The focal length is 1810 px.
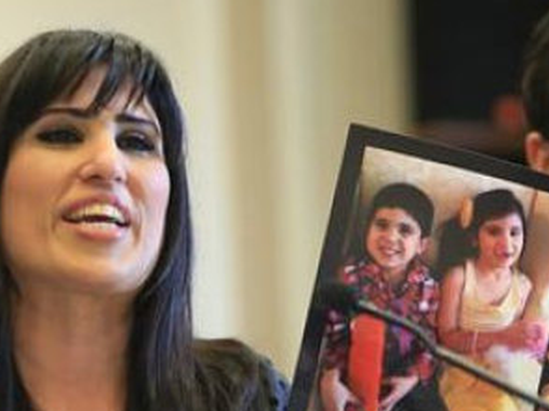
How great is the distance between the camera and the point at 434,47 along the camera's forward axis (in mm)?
4816

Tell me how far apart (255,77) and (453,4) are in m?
0.62

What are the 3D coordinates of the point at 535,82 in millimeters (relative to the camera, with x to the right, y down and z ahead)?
(391, -185, 2704)

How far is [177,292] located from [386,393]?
1.32 feet

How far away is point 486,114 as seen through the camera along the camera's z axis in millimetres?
4846

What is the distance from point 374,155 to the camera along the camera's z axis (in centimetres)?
191

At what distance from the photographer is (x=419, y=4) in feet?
15.9

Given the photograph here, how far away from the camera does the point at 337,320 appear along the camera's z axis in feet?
6.35

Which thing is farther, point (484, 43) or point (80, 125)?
point (484, 43)

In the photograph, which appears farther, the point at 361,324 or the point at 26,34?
the point at 26,34

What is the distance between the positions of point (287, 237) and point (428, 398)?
8.56 feet

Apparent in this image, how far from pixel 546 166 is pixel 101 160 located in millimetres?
860

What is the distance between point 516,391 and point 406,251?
279 millimetres

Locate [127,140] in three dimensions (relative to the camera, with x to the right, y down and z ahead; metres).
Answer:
(-0.18, -0.08, 2.16)

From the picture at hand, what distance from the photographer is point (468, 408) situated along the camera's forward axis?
6.39ft

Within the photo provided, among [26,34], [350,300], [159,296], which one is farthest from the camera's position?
[26,34]

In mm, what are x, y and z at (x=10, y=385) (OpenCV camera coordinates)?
(-310, 212, 2130)

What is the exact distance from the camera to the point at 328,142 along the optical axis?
188 inches

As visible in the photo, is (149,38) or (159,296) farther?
(149,38)

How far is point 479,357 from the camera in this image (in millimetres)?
1986

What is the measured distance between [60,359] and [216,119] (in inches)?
92.0

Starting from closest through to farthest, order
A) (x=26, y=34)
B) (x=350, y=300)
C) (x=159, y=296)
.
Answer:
1. (x=350, y=300)
2. (x=159, y=296)
3. (x=26, y=34)

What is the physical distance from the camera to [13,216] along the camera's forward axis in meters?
2.13
